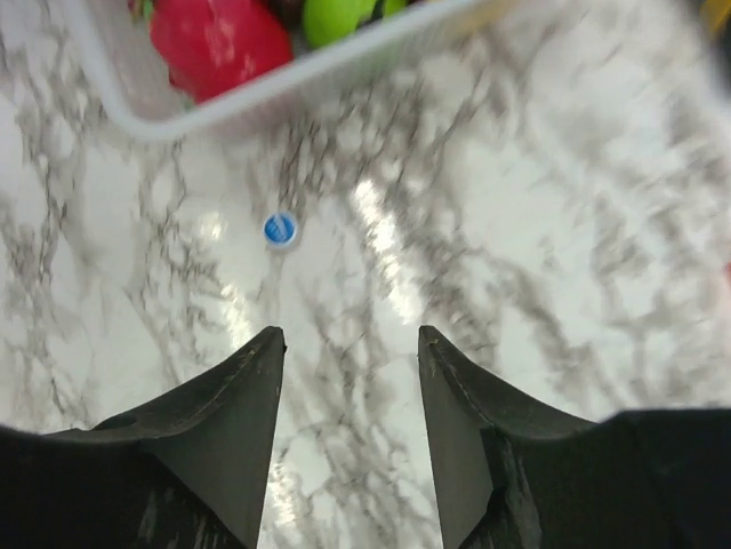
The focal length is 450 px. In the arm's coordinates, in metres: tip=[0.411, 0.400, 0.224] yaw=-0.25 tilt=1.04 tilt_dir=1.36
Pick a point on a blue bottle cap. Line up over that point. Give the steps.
Blue bottle cap: at (280, 231)
Going straight down, the gripper lands at: (377, 345)
Error right in the image: about -0.075 m
Error up in the image: about 0.089 m
Image right, in the arm's axes = (cos(yaw), sin(yaw)) = (cos(-0.25), sin(-0.25)) = (0.969, -0.247)
Image up, in the arm's axes = (-sin(yaw), cos(yaw)) = (0.247, 0.969)
Move = error right * image right + error up * image up = -0.075 * (0.969, -0.247) + 0.089 * (0.247, 0.969) = (-0.051, 0.105) m
Goal = tip + move = (0.411, 0.400) + (-0.051, 0.105) = (0.360, 0.505) m
Distance to move = sqrt((-0.051)^2 + 0.105^2) = 0.117 m
Lined up before moving (within 0.02 m)? 0.117 >= 0.02, so no
